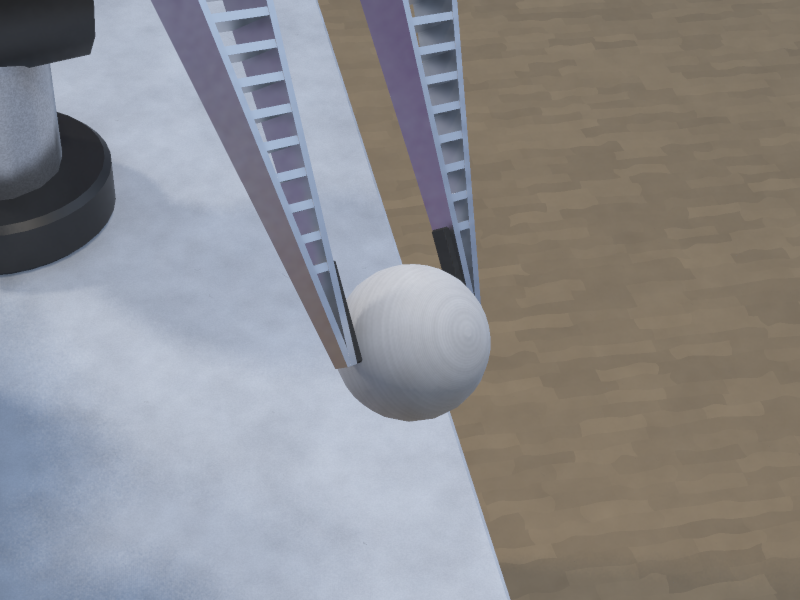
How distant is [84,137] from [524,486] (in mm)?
1161

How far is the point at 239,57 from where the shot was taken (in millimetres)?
411

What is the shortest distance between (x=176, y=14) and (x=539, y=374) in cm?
185.7

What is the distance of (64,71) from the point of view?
3.743 feet

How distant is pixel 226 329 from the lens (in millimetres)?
918

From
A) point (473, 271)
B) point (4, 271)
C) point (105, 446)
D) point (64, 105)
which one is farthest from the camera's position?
point (64, 105)

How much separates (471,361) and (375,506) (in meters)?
0.395

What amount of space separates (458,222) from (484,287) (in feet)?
6.334

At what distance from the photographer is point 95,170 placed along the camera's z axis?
3.215ft

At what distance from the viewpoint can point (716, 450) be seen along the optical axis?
2.118m

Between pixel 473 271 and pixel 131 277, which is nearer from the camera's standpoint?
pixel 473 271

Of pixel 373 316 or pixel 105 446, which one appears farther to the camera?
pixel 105 446

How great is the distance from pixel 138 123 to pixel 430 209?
2.184 feet

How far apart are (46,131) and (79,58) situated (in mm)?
215

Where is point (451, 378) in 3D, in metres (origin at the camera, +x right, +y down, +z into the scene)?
(0.014, 0.021, 0.423)

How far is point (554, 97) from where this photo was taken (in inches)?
110.86

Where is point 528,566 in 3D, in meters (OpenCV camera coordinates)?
(0.156, 0.323, 1.952)

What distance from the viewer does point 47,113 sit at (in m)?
0.950

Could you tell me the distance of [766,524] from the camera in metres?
2.014

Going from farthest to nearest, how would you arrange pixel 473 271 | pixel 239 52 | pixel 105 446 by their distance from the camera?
pixel 105 446
pixel 473 271
pixel 239 52

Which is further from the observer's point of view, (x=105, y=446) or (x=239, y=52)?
(x=105, y=446)

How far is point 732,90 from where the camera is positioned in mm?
2845

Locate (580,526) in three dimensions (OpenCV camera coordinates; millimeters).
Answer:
(225, 282, 2006)
